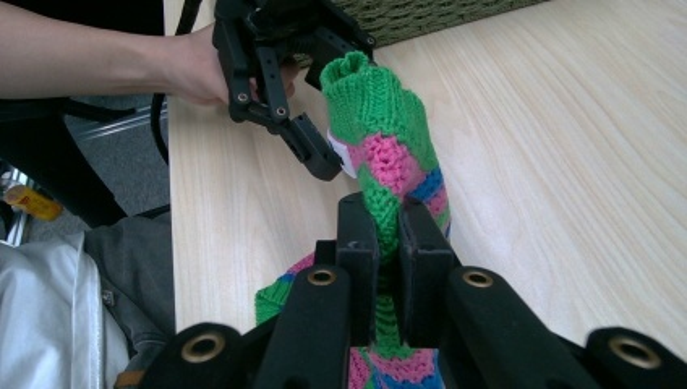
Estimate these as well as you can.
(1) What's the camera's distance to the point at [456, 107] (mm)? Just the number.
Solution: 311
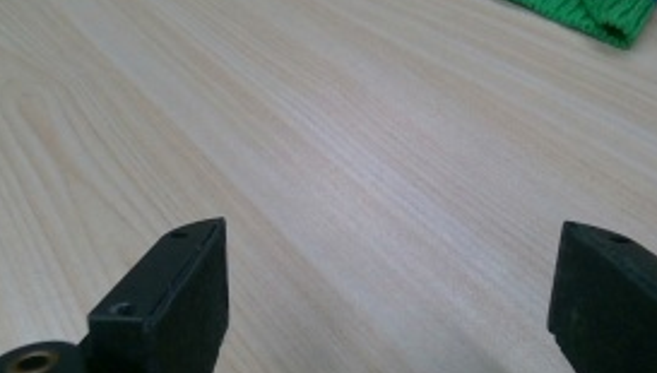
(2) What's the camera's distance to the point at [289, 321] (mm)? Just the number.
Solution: 134
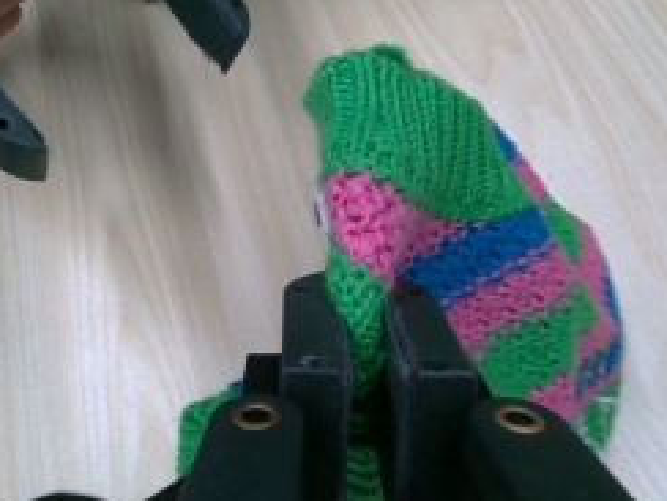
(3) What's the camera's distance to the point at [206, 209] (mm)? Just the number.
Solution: 242
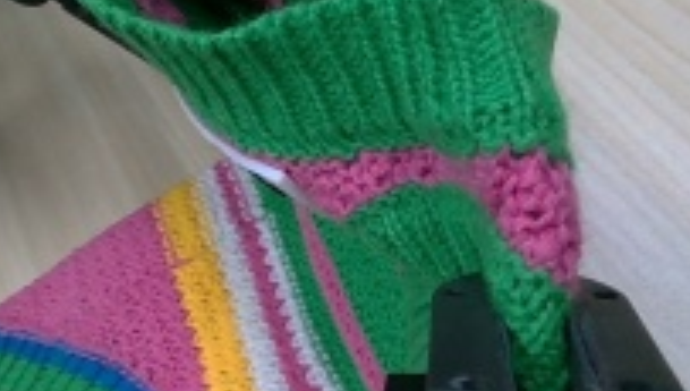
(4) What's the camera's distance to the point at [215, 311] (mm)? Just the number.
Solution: 214
